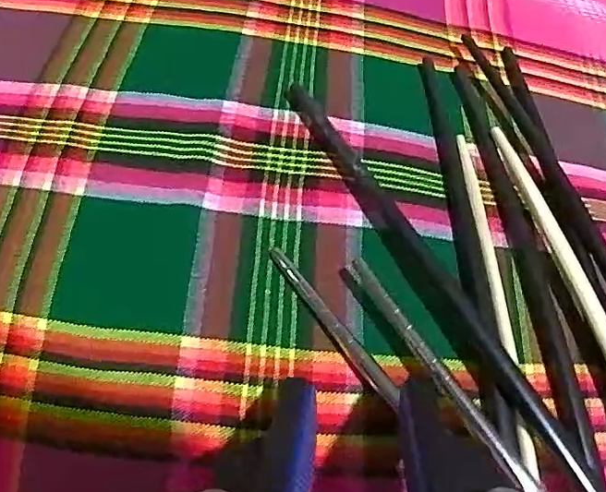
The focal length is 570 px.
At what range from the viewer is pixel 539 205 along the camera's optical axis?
0.537ft

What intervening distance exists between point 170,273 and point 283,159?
0.049 metres

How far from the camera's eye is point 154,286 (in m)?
0.139

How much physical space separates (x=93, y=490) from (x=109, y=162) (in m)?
0.089

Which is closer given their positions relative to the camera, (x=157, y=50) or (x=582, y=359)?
(x=582, y=359)

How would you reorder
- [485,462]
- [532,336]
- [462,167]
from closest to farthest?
[485,462] < [532,336] < [462,167]

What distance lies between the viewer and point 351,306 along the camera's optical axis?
145mm

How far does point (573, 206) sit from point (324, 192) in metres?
0.080

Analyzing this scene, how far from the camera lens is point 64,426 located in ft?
0.387

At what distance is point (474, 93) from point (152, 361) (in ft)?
0.465

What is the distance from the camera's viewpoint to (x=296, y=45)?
0.195 m

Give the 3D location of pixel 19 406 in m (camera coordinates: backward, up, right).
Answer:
(-0.118, -0.037, -0.067)

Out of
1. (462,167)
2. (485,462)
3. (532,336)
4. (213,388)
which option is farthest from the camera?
(462,167)

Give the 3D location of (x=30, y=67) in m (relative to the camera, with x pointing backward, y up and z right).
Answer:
(-0.167, 0.059, -0.092)

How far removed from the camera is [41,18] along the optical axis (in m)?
0.179

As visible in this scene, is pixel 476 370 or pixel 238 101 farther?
pixel 238 101

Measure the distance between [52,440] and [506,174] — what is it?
0.153 metres

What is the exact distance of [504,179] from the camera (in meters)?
0.174

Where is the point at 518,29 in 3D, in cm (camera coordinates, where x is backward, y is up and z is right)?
(-22.6, 9.7, 9.4)

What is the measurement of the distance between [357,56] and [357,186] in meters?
0.062

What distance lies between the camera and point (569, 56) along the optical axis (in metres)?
0.223

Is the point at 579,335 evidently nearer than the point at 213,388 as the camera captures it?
No

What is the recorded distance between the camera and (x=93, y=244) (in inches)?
5.58
